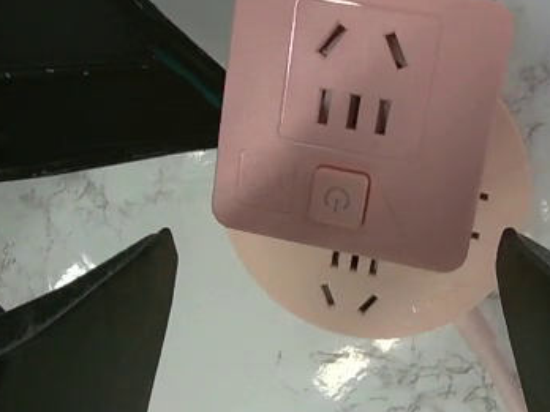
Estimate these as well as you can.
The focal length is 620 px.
How far do I need to slide sideways to line up with the small pink plug? Use mm. Answer in a sentence. In the left-right direction, the small pink plug is displaced from the claw by 7 millimetres to the right.
the depth at the small pink plug? Use mm. Answer in a sentence. Relative to the camera, the small pink plug sits at a depth of 130 millimetres.
